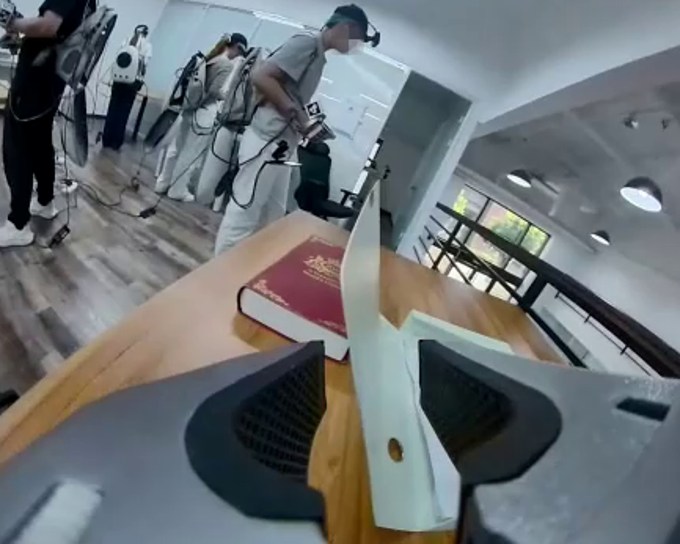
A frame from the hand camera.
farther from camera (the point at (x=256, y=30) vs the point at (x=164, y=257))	point at (x=256, y=30)
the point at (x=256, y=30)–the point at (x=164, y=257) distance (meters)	3.13
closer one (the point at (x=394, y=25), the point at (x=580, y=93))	point at (x=580, y=93)
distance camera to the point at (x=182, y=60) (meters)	2.37
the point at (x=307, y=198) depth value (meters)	2.37
